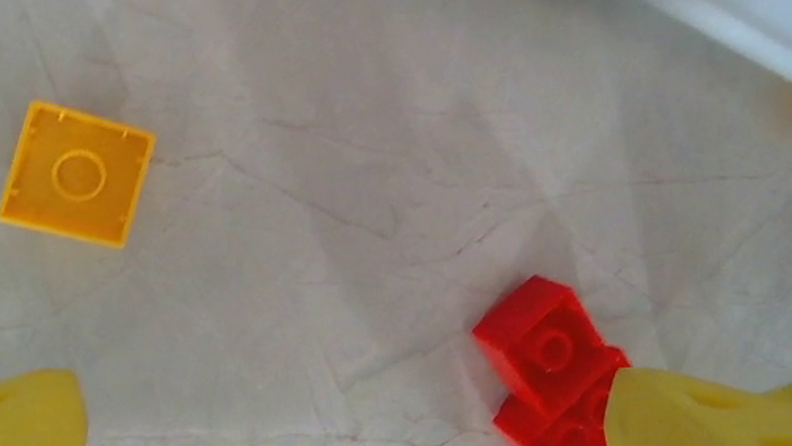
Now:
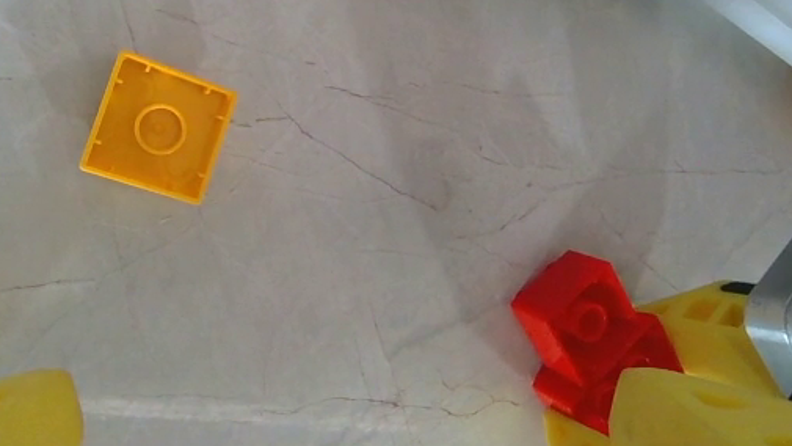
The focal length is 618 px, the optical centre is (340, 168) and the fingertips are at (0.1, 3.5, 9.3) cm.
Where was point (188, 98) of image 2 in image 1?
[106, 142]
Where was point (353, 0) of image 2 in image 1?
[280, 32]
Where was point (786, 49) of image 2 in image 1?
[752, 49]
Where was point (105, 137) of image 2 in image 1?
[22, 186]
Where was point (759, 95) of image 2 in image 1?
[740, 97]
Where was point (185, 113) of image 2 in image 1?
[104, 158]
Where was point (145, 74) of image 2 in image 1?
[58, 123]
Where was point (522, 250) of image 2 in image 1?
[483, 274]
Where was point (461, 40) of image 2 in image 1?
[400, 63]
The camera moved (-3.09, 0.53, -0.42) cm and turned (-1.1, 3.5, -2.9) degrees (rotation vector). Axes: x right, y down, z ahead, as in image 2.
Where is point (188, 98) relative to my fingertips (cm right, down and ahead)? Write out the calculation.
Match in image 1: (106, 142)
Lens distortion: small
Corrected for the turn = (106, 142) rotated by (1.1, -3.5, 2.9) degrees = (63, 116)
Disparity in x = 63 - 188 = -125 px
Pixels from centre = 63 - 340 = -277 px
Depth = (focal length × move right - pixels from centre × move ahead) / disparity = (618 × (-3.09) - (-277) × (-0.42)) / (-125) = (-1909.62 - 116.34) / (-125) = -2025.96 / (-125) = 16.2 cm
Right of the camera = (x - centre x) × depth / focal length = (188 - 340) × 16.2 / 618 = -4.0 cm
Down from the camera = (y - centre y) × depth / focal length = (98 - 168) × 16.2 / 618 = -1.8 cm
Offset = (right, down, depth) - fingertips = (-4.0, -1.8, 16.2) - (0.1, 3.5, 9.3) = (-4.1, -5.3, 6.9) cm
Between the fingers? no
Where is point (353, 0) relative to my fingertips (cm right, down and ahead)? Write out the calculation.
Match in image 1: (280, 32)
Lens distortion: small
Corrected for the turn = (280, 32) rotated by (1.1, -3.5, 2.9) degrees = (249, 15)
Disparity in x = 249 - 353 = -104 px
Pixels from centre = 249 - 340 = -91 px
Depth = (focal length × move right - pixels from centre × move ahead) / disparity = (618 × (-3.09) - (-91) × (-0.42)) / (-104) = (-1909.62 - 38.22) / (-104) = -1947.84 / (-104) = 18.7 cm
Right of the camera = (x - centre x) × depth / focal length = (353 - 340) × 18.7 / 618 = 0.4 cm
Down from the camera = (y - centre y) × depth / focal length = (0 - 168) × 18.7 / 618 = -5.1 cm
Offset = (right, down, depth) - fingertips = (0.4, -5.1, 18.7) - (0.1, 3.5, 9.3) = (0.3, -8.6, 9.4) cm
Between the fingers? no
